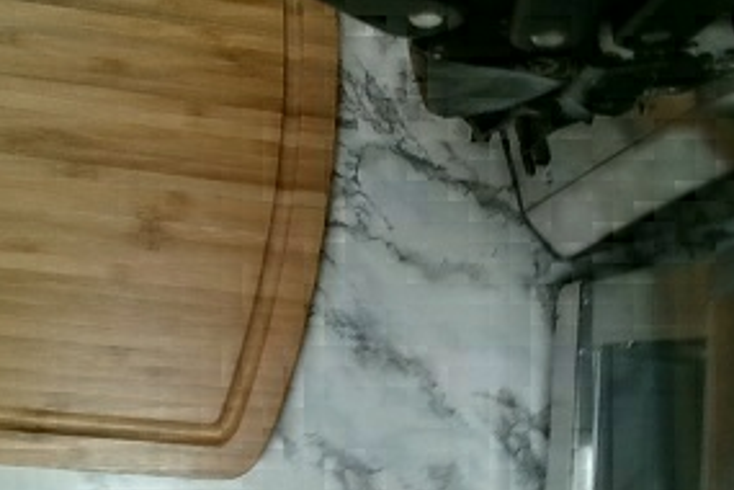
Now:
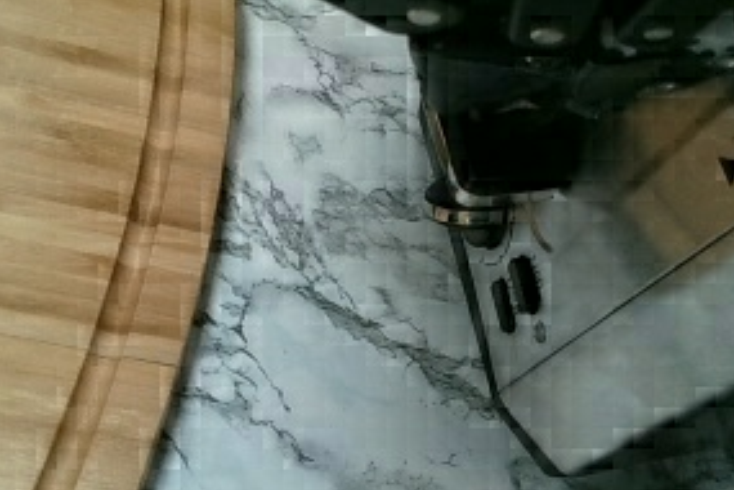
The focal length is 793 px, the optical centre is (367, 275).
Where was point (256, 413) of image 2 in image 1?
[371, 232]
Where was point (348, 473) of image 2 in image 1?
[431, 265]
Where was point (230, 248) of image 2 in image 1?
[344, 123]
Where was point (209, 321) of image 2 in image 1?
[337, 174]
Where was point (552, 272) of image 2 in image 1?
[555, 143]
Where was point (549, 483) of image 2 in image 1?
[555, 264]
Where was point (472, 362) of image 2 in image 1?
[507, 189]
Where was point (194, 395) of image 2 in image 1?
[333, 223]
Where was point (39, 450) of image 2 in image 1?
[256, 264]
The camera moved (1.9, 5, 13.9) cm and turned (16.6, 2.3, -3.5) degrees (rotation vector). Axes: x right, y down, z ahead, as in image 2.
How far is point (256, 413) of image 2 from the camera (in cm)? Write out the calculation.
In image 1: (371, 232)
Lens distortion: small
Corrected for the turn = (371, 232) rotated by (-16.6, -2.3, 3.5) degrees = (334, 465)
Shift in x = 334 − 256 = 78 px
Pixels from centre = 334 − 367 = -33 px
Depth = (focal length × move right − pixels from centre × move ahead) ÷ shift = (793 × 1.9 − (-33) × 13.9) ÷ 78 = (1506.7 − (-458.7)) ÷ 78 = 1965.4 ÷ 78 = 25.2 cm
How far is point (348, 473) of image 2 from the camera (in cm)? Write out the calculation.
In image 1: (431, 265)
Lens distortion: small
Corrected for the turn = (431, 265) rotated by (-16.6, -2.3, 3.5) degrees = (394, 503)
Shift in x = 394 − 348 = 46 px
Pixels from centre = 394 − 367 = 27 px
Depth = (focal length × move right − pixels from centre × move ahead) ÷ shift = (793 × 1.9 − 27 × 13.9) ÷ 46 = (1506.7 − 375.3) ÷ 46 = 1131.4 ÷ 46 = 24.6 cm
